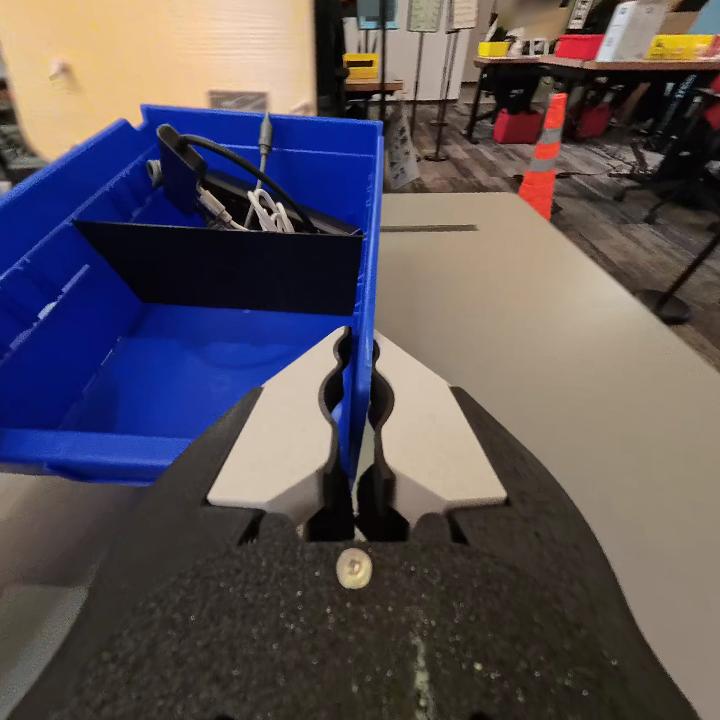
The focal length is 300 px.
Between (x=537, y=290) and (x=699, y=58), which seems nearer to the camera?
(x=537, y=290)

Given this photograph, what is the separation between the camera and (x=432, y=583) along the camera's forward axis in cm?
4.8

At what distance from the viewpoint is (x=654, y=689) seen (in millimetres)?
41

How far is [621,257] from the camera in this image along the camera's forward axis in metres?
1.759

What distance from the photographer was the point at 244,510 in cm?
6.2

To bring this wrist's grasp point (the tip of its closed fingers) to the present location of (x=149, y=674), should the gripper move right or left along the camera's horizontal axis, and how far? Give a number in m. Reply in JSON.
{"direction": "left", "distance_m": 0.027}

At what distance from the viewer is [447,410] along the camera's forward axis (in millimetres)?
86

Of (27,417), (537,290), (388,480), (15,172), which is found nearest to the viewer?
(388,480)

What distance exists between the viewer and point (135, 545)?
0.056 m

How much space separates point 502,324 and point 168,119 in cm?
37.9

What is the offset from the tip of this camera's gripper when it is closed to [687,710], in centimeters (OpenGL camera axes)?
(4.4, -6.1, 11.3)

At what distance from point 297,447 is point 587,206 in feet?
9.994

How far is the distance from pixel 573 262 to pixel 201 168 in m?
0.474

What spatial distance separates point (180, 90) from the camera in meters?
0.345

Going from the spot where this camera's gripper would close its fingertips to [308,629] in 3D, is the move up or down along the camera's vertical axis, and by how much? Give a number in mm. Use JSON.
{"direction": "down", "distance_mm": 54}

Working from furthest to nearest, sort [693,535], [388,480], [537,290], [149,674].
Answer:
[537,290] > [693,535] > [388,480] > [149,674]

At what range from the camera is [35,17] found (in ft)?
1.065

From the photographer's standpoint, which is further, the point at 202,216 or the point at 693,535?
the point at 202,216

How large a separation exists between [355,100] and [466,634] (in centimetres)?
254.0

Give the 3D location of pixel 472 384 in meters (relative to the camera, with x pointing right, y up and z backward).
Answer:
(0.106, -0.023, -0.283)

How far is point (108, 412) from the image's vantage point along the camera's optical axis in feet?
0.657

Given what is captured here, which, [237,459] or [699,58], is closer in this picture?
[237,459]

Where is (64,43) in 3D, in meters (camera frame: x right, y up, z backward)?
(-0.324, 0.347, -0.331)

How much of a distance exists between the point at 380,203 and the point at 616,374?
284 millimetres

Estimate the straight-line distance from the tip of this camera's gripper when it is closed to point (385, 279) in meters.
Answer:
0.271

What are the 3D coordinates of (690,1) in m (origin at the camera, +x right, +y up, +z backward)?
(3.031, 3.285, -2.769)

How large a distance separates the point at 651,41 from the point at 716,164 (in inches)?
59.26
